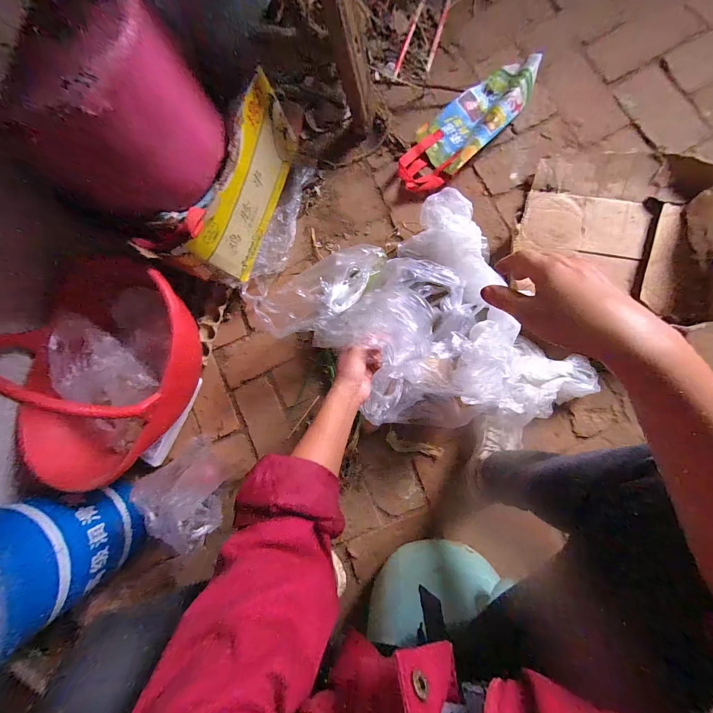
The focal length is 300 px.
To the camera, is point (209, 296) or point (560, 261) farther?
point (209, 296)

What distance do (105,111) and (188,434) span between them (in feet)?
2.41

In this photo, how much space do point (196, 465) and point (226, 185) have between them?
0.65 m

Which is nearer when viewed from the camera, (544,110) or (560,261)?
(560,261)

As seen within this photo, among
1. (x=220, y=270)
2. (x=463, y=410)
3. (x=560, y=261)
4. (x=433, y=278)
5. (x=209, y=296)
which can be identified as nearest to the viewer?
(x=560, y=261)

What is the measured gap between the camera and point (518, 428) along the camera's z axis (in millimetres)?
633

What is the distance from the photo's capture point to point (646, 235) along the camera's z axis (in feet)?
2.23

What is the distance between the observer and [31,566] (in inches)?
23.22

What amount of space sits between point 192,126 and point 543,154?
781mm

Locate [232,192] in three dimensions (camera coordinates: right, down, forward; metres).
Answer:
(-0.252, -0.332, 0.613)

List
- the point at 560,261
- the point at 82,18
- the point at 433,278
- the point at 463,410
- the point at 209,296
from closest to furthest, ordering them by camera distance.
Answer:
1. the point at 560,261
2. the point at 82,18
3. the point at 433,278
4. the point at 463,410
5. the point at 209,296

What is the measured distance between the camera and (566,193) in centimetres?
71.9

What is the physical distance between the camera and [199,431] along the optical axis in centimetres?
86.0

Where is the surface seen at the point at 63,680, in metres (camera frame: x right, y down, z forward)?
(-0.613, 0.679, 0.632)

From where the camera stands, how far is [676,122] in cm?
70.1

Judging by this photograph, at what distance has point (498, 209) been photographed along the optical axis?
75.7 centimetres

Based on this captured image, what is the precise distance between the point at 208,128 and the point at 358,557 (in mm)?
960

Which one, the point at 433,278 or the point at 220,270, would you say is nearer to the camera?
the point at 433,278

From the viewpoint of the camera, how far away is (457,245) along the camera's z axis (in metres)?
0.65

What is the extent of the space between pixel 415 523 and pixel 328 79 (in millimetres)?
1138

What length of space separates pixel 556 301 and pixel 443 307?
17.98 inches

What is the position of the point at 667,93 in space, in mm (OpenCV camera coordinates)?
(737, -623, 715)

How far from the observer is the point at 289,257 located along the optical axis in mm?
820
